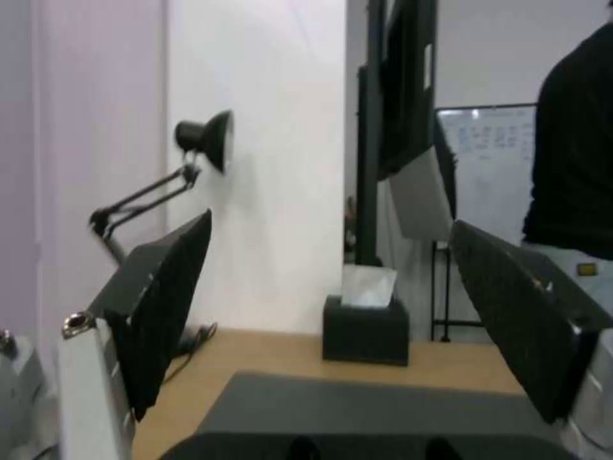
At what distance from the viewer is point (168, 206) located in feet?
3.08

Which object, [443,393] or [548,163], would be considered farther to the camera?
[548,163]

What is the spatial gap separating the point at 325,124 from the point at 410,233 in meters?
1.47

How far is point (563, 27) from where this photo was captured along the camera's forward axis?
8.691 ft

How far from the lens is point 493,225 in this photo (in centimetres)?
262.7

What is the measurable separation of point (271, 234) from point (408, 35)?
596 mm

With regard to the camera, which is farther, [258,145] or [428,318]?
[428,318]

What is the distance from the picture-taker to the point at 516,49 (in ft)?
8.89

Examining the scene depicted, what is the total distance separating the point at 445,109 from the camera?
2.67 m

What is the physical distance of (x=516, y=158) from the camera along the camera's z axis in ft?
8.38

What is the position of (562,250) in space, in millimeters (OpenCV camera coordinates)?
(885, 49, 1058)

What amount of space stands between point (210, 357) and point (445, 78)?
2873 mm

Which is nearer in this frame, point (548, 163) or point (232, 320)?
point (232, 320)

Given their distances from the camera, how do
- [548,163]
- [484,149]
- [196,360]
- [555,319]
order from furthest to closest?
[484,149]
[548,163]
[196,360]
[555,319]

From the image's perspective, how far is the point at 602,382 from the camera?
68mm

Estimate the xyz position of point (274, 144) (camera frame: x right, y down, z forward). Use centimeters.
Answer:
(-9.2, -19.1, 89.5)

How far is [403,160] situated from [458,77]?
2300 mm

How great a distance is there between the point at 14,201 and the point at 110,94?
13.53 inches

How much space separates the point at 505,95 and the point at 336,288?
2.71 meters

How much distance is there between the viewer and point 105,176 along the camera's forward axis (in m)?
0.93

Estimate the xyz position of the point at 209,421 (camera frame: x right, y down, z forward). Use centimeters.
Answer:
(-16.0, 23.3, 50.5)

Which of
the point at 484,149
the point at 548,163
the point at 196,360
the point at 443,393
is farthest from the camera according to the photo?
the point at 484,149

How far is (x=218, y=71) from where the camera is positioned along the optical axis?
91.1 cm
